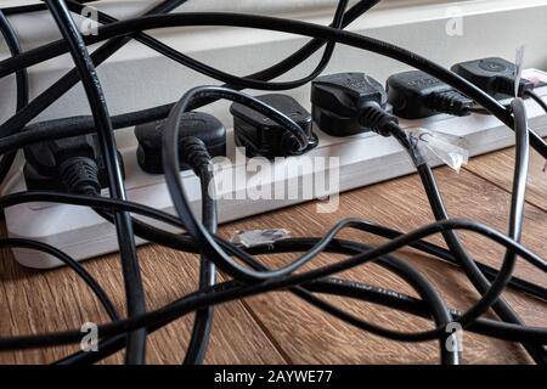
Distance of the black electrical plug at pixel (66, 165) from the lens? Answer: The depth is 45 cm.
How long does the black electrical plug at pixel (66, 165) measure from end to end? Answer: Roughly 5 cm.
